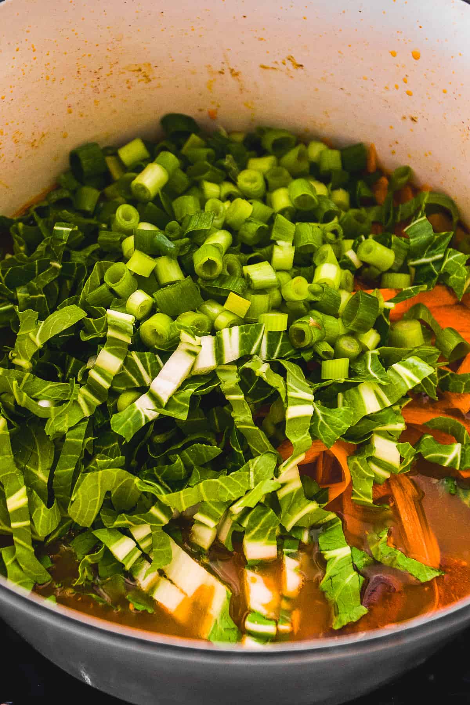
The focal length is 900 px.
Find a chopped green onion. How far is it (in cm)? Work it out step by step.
Position in the image: (178, 297)
Opposite edges: (156, 302), (199, 293)
Apparent size = √((199 − 156)² + (302 − 293)²) = 44 px
Real size ≈ 1.7 cm
Distance = focal length × real size / apparent size = 900 × 1.7 / 44 = 34.8 cm
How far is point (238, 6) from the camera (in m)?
0.363
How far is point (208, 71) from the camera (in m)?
0.392
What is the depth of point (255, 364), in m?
0.333
